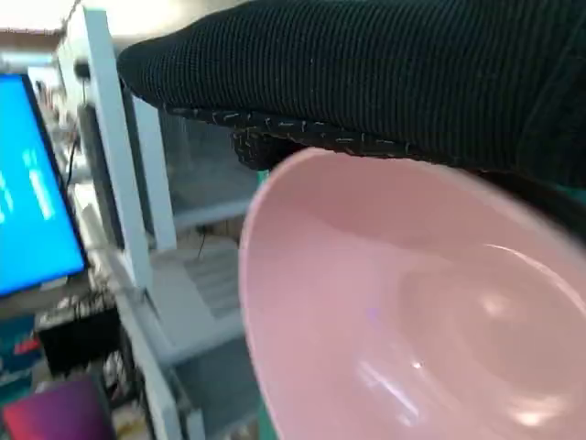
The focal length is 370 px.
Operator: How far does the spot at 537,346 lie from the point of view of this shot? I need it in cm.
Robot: 13.5 cm
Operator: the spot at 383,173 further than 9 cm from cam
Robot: yes
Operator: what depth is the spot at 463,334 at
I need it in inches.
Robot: 6.3 in
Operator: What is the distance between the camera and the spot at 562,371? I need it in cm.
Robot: 13.0 cm
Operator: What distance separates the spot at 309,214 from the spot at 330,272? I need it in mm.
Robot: 38 mm
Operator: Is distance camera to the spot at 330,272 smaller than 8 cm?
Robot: no
